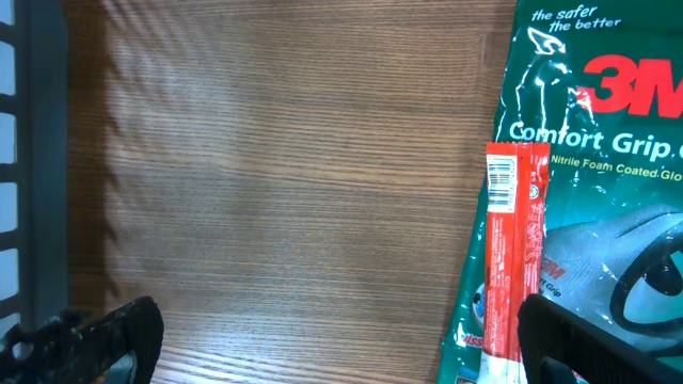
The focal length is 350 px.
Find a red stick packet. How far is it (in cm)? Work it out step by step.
Location: (515, 159)
Edges: (486, 262), (540, 264)
Apparent size = √((540 - 486)² + (264 - 262)²) = 54 px
True size ≈ 2.8 cm
Distance from the camera = focal length × true size / apparent size = 350 × 2.8 / 54 = 18.1 cm
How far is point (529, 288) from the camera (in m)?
0.19
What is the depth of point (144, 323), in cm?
8.4
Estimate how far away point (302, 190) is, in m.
0.22
